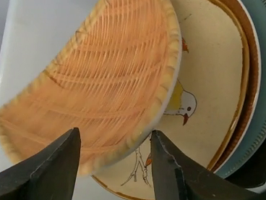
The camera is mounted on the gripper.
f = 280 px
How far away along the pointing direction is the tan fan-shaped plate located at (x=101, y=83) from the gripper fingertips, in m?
about 0.09 metres
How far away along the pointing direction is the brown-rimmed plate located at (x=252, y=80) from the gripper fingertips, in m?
about 0.05 metres
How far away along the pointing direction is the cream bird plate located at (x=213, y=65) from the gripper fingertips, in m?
about 0.08 metres
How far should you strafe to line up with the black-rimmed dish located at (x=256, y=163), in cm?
right: 11 centimetres
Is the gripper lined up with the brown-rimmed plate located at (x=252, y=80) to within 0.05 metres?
no
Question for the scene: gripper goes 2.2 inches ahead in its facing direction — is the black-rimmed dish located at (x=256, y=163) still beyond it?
no
